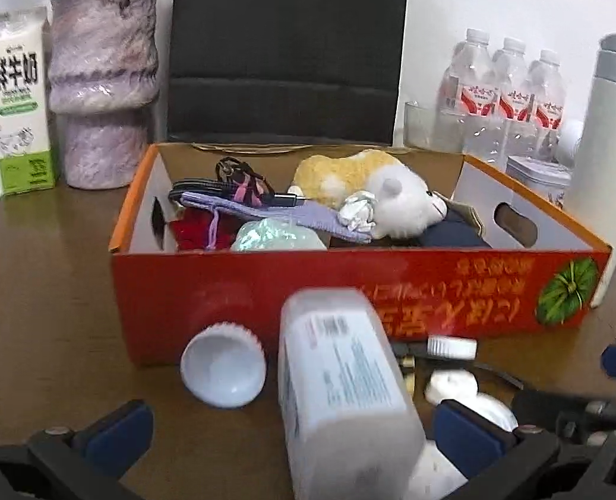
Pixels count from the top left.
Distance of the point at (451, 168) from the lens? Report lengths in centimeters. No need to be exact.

~46 centimeters

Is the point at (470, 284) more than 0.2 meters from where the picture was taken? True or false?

True

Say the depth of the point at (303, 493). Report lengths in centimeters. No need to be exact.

~14 centimeters

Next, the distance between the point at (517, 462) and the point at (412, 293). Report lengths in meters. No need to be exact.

~0.16 meters

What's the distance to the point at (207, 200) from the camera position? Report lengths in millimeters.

~313 millimeters

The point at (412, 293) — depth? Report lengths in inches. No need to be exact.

~9 inches

